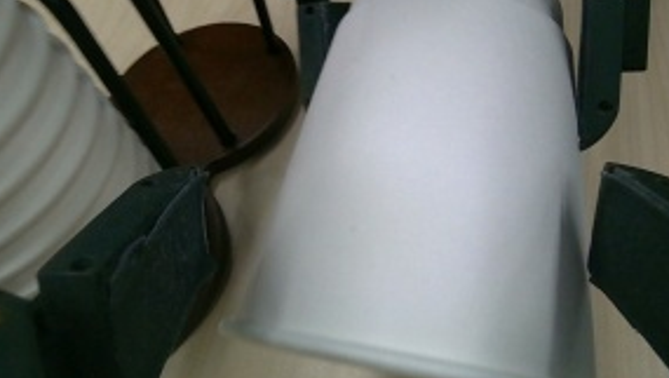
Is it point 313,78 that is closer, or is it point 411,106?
point 411,106

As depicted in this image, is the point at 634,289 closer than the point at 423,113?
Yes

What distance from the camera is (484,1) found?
110 millimetres

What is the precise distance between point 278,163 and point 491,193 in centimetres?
17.2

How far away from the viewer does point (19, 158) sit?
0.435 ft

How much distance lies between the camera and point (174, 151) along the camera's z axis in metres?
0.253

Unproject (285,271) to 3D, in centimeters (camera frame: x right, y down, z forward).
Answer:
(-0.9, 1.5, 9.5)

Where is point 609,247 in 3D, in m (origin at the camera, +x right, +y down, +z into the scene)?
(0.046, 0.010, 0.085)

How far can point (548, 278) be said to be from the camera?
0.089 metres

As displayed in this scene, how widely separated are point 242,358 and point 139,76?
0.174m

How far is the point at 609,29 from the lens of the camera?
0.354ft

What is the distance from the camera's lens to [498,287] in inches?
3.32

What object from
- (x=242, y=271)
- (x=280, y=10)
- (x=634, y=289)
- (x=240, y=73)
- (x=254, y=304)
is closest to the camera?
(x=634, y=289)

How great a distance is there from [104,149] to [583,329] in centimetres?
14.3

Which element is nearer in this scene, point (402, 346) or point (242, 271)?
point (402, 346)

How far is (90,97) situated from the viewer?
16.0 centimetres

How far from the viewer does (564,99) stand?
0.110 meters

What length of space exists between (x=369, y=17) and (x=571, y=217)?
6.2 centimetres

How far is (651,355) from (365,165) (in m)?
0.146

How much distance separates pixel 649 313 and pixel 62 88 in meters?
0.151

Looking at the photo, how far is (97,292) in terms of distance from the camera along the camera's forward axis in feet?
0.203

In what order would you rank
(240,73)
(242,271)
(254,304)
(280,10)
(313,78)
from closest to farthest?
(254,304), (313,78), (242,271), (240,73), (280,10)

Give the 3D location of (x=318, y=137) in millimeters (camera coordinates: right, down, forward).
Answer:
(-3, -11, 108)
